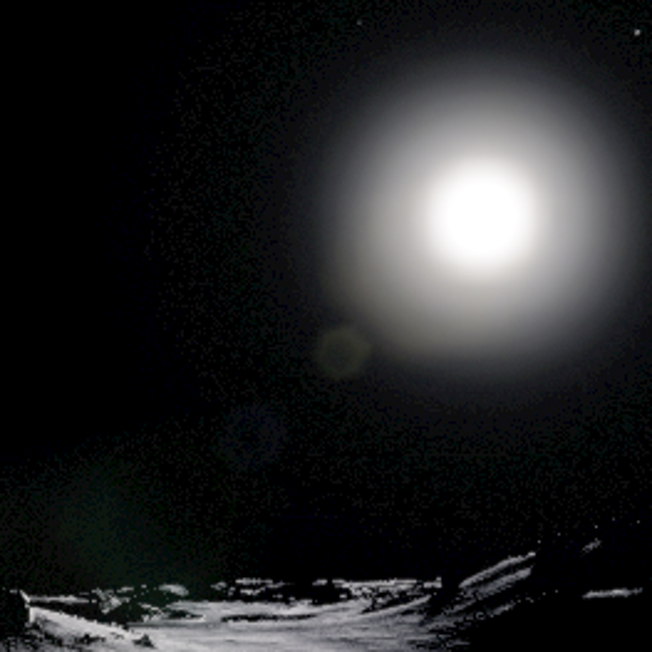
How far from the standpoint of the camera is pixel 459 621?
6556cm

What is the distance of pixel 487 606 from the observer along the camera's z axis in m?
69.2

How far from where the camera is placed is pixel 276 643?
62538 mm

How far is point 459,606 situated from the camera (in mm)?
75311

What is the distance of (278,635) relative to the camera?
73.2 m

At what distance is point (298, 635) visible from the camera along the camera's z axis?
236 ft
